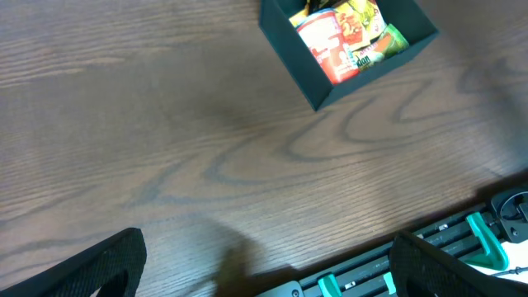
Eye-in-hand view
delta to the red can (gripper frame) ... right 8.0cm / up 5.3cm / forward 36.3cm
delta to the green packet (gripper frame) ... right 20.2cm / up 3.5cm / forward 38.9cm
